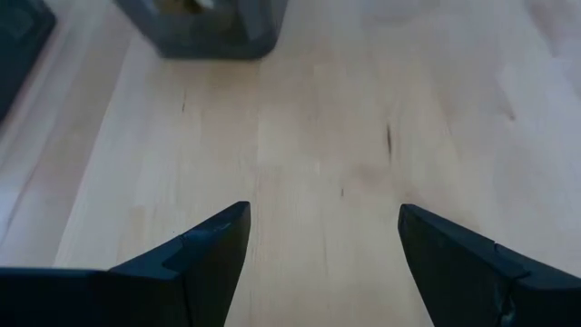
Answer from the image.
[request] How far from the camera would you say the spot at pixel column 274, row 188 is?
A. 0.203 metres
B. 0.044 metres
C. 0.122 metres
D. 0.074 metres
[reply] A
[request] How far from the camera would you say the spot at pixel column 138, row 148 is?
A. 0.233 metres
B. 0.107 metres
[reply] A
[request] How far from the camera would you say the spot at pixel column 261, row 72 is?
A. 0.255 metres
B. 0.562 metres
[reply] A
